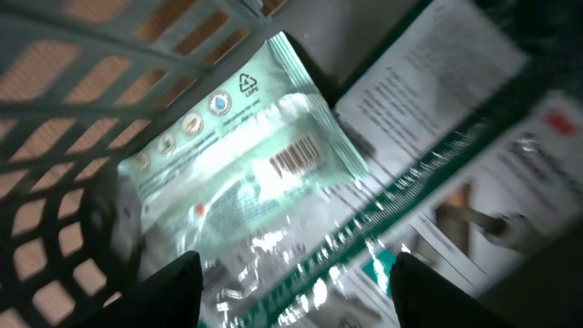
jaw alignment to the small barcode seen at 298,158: 3 mm right, 7 mm up.
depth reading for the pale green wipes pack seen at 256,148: 158 mm.
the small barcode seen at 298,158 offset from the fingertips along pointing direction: 69 mm.
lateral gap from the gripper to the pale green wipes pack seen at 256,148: 19 mm left.
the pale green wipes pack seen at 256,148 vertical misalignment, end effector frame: 10 mm up.
